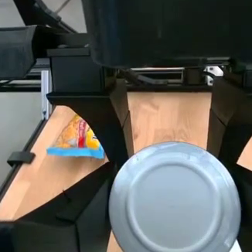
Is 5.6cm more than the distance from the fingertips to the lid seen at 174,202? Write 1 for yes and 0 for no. 1
